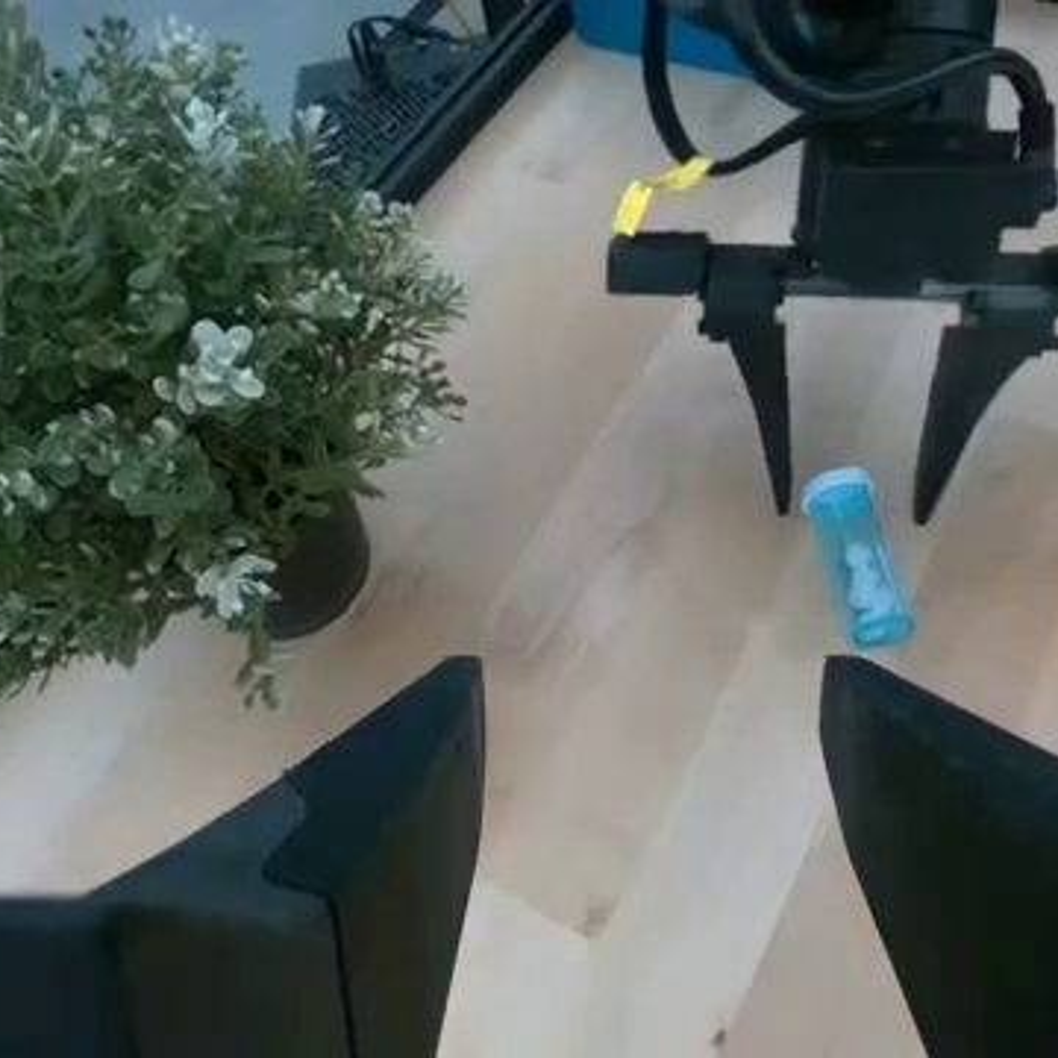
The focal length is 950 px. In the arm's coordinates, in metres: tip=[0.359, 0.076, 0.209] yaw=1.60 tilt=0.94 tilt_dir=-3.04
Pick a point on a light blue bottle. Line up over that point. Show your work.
Light blue bottle: pixel (841, 495)
Spot straight below the gripper: (684, 991)
Gap right in the picture ≈ 0.068 m
Gap up in the picture ≈ 0.158 m
Picture right, in the arm's axes = (cos(yaw), sin(yaw)) = (cos(1.60), sin(1.60)) = (-0.029, 1.000)
Picture up, in the arm's axes = (-sin(yaw), cos(yaw)) = (-1.000, -0.029)
Move = gap right * picture right + gap up * picture up = 0.068 * (-0.029, 1.000) + 0.158 * (-1.000, -0.029) = (-0.160, 0.063) m
New position = tip + move = (0.359, 0.076) + (-0.160, 0.063) = (0.199, 0.139) m
Length of the move = sqrt((-0.160)^2 + 0.063^2) = 0.172 m
Already lined up (within 0.02 m)? 0.172 >= 0.02, so no
